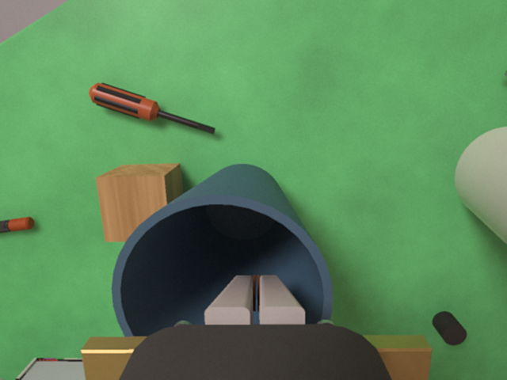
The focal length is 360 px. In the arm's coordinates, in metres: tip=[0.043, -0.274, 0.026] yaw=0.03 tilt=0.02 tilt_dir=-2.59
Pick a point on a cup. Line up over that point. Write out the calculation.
Cup: at (216, 253)
Going straight down, the gripper lands at: (260, 208)
Error right in the image ~ -0.025 m
Error up in the image ~ -0.019 m
Image right, in the arm's axes = (cos(yaw), sin(yaw)) = (cos(0.03), sin(0.03)) = (1.000, 0.030)
Image up, in the arm's axes = (-sin(yaw), cos(yaw)) = (-0.030, 1.000)
Move = error right * image right + error up * image up = -0.025 * (1.000, 0.030) + (-0.019) * (-0.030, 1.000) = (-0.024, -0.020) m
Goal = tip + move = (0.043, -0.274) + (-0.024, -0.020) = (0.019, -0.294) m
Length of the move = sqrt((-0.024)**2 + (-0.020)**2) = 0.031 m
Lined up to begin with (within 0.02 m)? 0.031 >= 0.02, so no
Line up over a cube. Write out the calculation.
Cube: at (135, 195)
Going straight down, the gripper lands at: (260, 208)
Error right in the image ~ -0.065 m
Error up in the image ~ 0.018 m
Image right, in the arm's axes = (cos(yaw), sin(yaw)) = (cos(0.03), sin(0.03)) = (1.000, 0.030)
Image up, in the arm's axes = (-sin(yaw), cos(yaw)) = (-0.030, 1.000)
Move = error right * image right + error up * image up = -0.065 * (1.000, 0.030) + 0.018 * (-0.030, 1.000) = (-0.066, 0.016) m
Goal = tip + move = (0.043, -0.274) + (-0.066, 0.016) = (-0.023, -0.258) m
Length of the move = sqrt((-0.066)**2 + 0.016**2) = 0.068 m
Lined up to begin with (within 0.02 m)? 0.068 >= 0.02, so no
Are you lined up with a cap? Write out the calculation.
Cap: at (449, 328)
Going straight down, the gripper lands at: (260, 208)
Error right in the image ~ 0.120 m
Error up in the image ~ -0.077 m
Image right, in the arm's axes = (cos(yaw), sin(yaw)) = (cos(0.03), sin(0.03)) = (1.000, 0.030)
Image up, in the arm's axes = (-sin(yaw), cos(yaw)) = (-0.030, 1.000)
Move = error right * image right + error up * image up = 0.120 * (1.000, 0.030) + (-0.077) * (-0.030, 1.000) = (0.122, -0.073) m
Goal = tip + move = (0.043, -0.274) + (0.122, -0.073) = (0.165, -0.347) m
Length of the move = sqrt(0.122**2 + (-0.073)**2) = 0.142 m
Lined up (within 0.02 m)? 0.142 >= 0.02, so no
